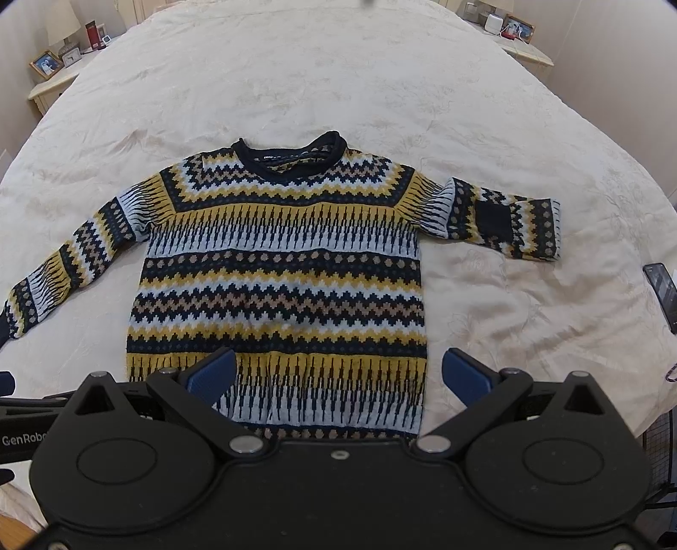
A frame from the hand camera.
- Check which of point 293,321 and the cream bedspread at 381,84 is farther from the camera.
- Depth comparison of point 293,321 and the cream bedspread at 381,84: the farther is the cream bedspread at 381,84.
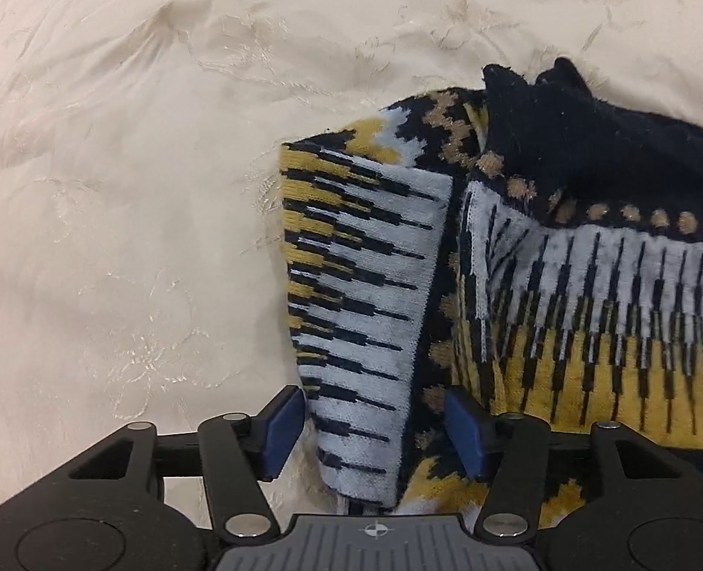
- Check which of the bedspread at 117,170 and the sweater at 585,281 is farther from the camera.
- Depth comparison of the bedspread at 117,170 and the sweater at 585,281: the farther is the bedspread.
